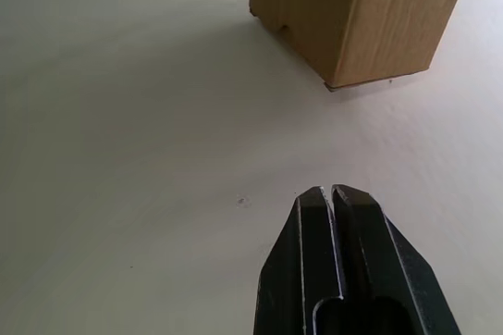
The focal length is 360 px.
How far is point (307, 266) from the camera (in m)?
0.065
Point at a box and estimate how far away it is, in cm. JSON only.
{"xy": [364, 18], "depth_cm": 16.1}
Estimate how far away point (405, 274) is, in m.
0.063
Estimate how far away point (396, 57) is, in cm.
19.3
